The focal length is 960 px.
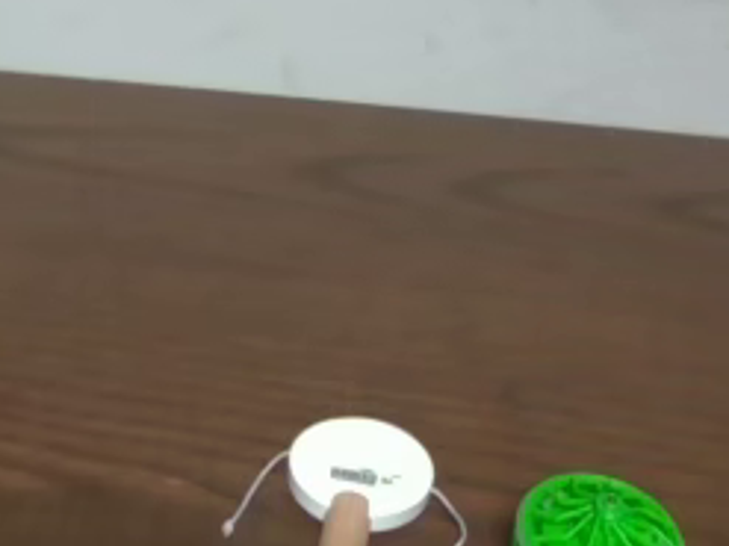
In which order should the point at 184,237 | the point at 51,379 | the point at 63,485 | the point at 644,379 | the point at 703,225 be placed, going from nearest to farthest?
the point at 63,485
the point at 51,379
the point at 644,379
the point at 184,237
the point at 703,225

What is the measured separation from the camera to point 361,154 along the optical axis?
1.818 feet

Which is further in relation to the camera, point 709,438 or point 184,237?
point 184,237

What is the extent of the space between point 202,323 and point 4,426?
94 mm

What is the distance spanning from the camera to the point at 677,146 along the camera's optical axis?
60.1cm

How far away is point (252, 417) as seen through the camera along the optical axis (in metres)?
0.36

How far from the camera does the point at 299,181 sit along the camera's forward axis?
0.52 meters

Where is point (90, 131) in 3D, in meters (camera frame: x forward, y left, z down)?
(0.554, 0.161, -0.083)

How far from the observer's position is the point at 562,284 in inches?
17.94

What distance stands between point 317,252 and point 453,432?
13.4 cm

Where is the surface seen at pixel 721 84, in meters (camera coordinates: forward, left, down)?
(0.589, -0.218, -0.116)

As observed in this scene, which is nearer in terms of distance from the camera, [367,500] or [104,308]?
[367,500]

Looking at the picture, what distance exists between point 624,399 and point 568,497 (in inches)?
3.69

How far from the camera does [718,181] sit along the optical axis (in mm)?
565

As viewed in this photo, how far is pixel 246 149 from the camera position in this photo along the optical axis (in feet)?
1.81

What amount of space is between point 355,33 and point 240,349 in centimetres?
26.4

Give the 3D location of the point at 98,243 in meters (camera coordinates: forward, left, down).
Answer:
(0.453, 0.127, -0.014)

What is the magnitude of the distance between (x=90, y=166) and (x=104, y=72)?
117 millimetres

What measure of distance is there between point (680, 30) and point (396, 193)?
20.5cm

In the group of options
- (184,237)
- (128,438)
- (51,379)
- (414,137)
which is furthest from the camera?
(414,137)

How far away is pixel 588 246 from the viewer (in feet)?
1.61

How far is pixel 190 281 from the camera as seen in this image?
43.3 cm
